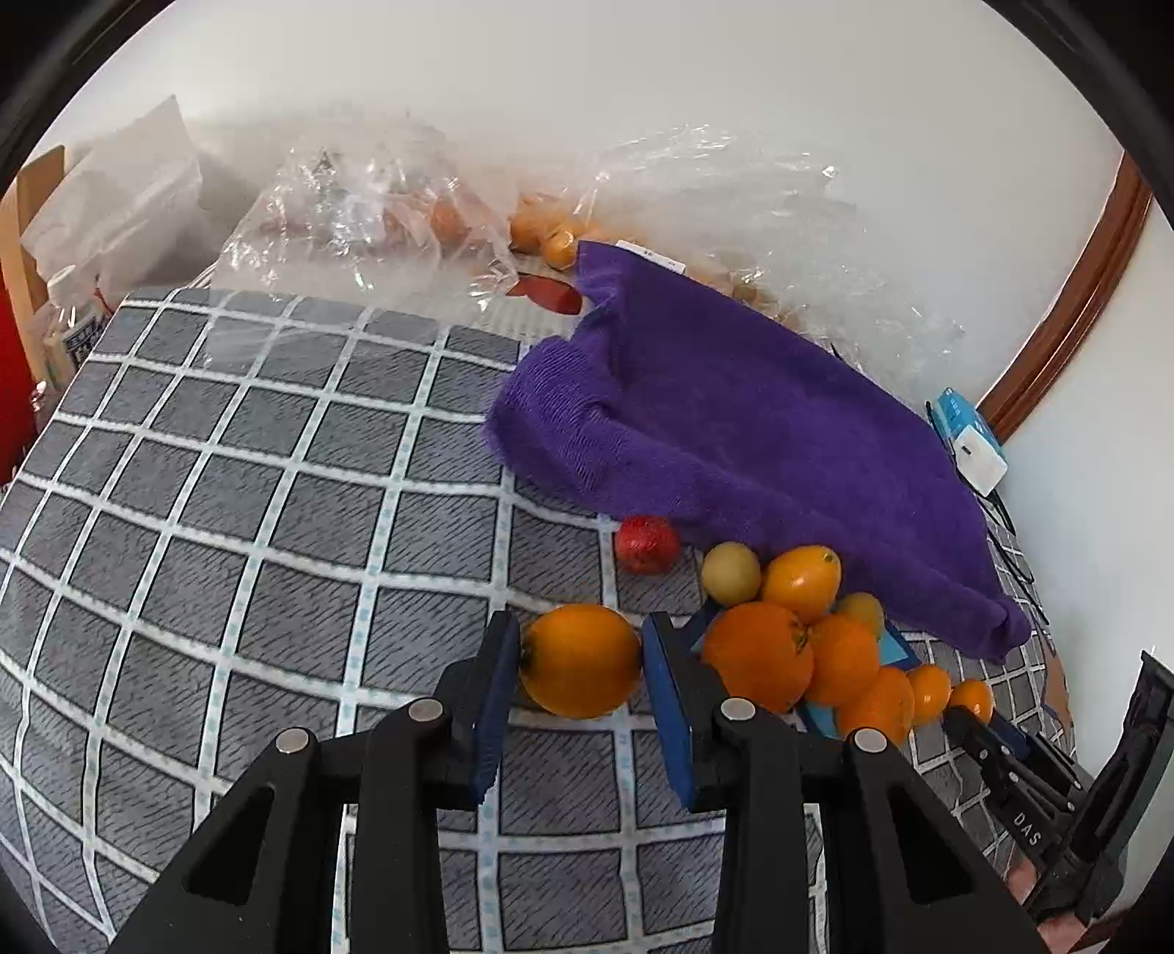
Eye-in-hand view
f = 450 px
- Is the red strawberry located at (646, 544) thinner than 1.1 cm across? Reply YES or NO.
= NO
- When the orange located at (580, 659) is moved to the purple towel located at (749, 441), is the motion up or down in the image?
= up
- depth relative to the camera, the orange located at (580, 659) vs the yellow-green fruit located at (731, 573): farther or closer?
= closer
- Which way, closer to the camera or farther from it, must the orange located at (580, 659) be carried to arrive at the red strawberry located at (646, 544)?
= farther
- Imagine sliding the red strawberry located at (646, 544) to where the purple towel located at (749, 441) is: how far left/right, up/down and forward/back does it go, by the camera's axes? Answer in centimetres.
= right 7.3, up 5.1, forward 8.3
